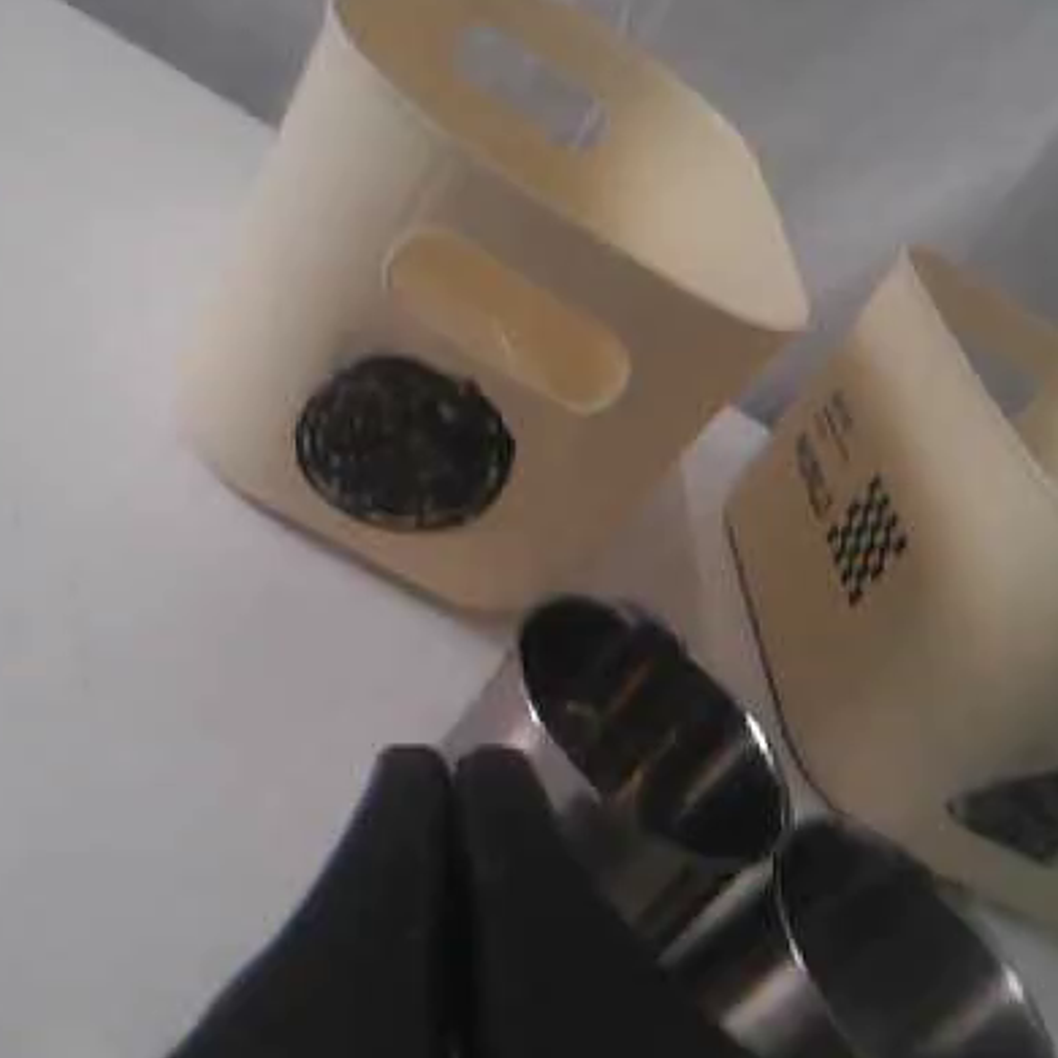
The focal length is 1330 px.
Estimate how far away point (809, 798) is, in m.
0.498
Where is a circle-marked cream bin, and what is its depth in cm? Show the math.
Location: (476, 400)
Endpoints: (269, 161), (694, 432)
Span in pixels = √((694 − 269)² + (432 − 161)²) = 504 px
Real span ≈ 15.7 cm
Depth = focal length × real span / span in pixels = 1330 × 15.7 / 504 = 41.4 cm
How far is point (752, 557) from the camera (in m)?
0.596
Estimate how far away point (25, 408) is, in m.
0.428
